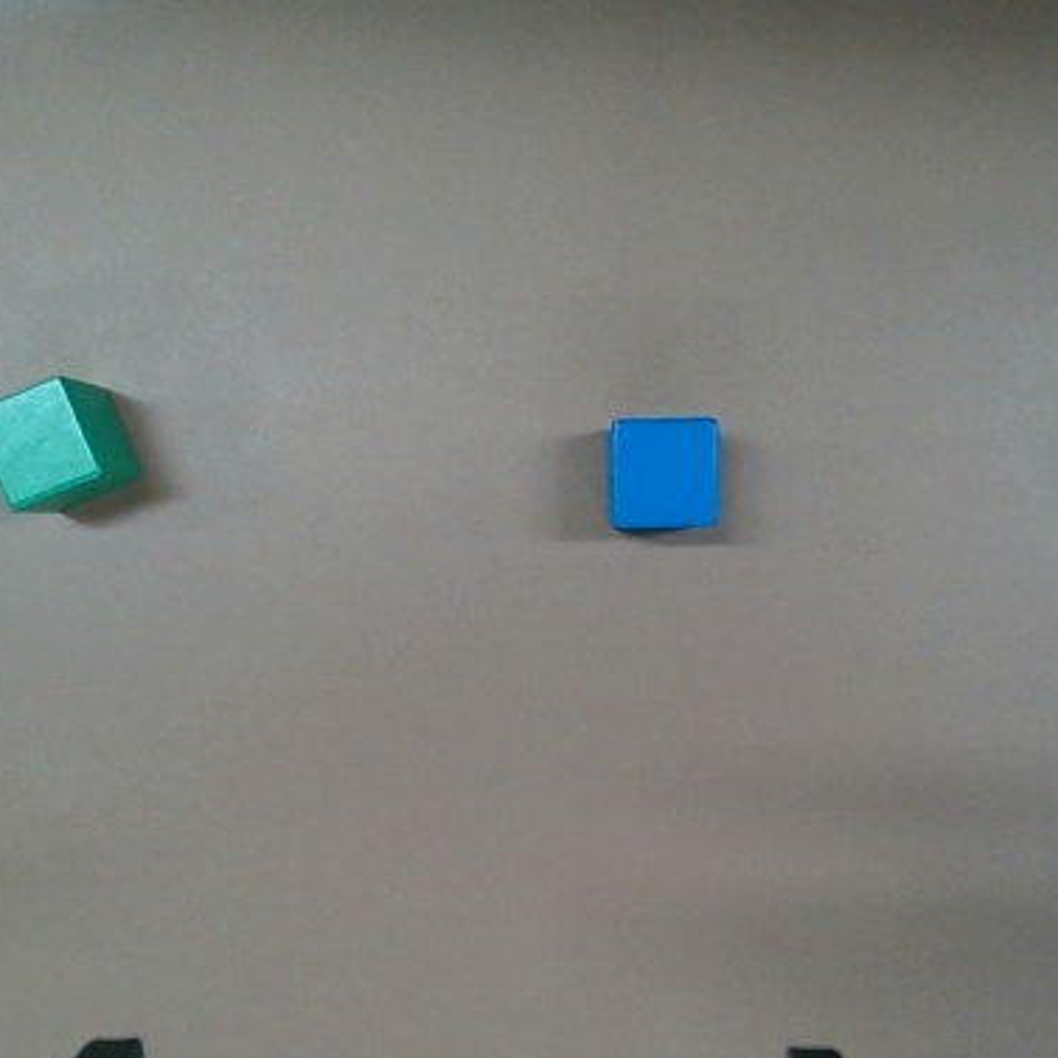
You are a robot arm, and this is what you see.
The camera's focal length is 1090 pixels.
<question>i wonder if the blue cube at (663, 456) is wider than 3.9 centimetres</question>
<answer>yep</answer>
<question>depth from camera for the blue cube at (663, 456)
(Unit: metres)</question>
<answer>0.50 metres</answer>
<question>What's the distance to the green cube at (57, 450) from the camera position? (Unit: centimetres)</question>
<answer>50 centimetres</answer>
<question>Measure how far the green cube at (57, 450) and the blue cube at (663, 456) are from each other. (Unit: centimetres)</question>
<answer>28 centimetres</answer>
